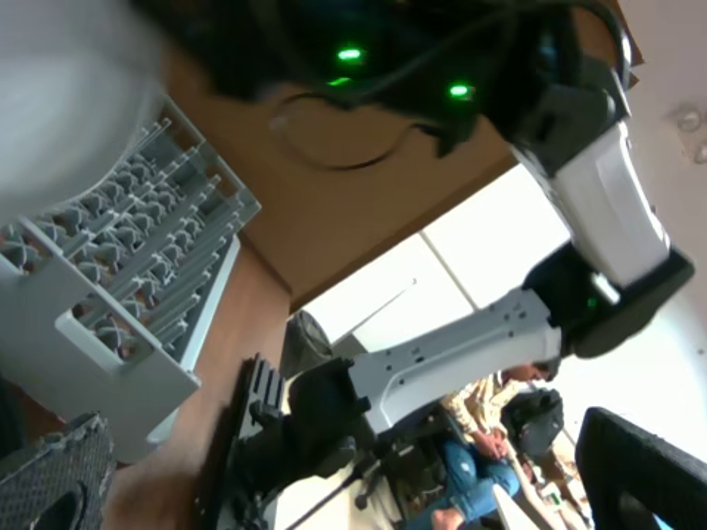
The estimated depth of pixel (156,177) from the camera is 0.608 metres.
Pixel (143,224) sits 0.542 metres from the camera.
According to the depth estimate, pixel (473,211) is 2.636 metres from the camera.
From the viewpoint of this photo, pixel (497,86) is 0.266 metres away.
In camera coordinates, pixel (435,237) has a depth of 2.704 metres.
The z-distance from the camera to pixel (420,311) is 2.837 metres.
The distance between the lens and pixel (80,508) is 0.083 metres.
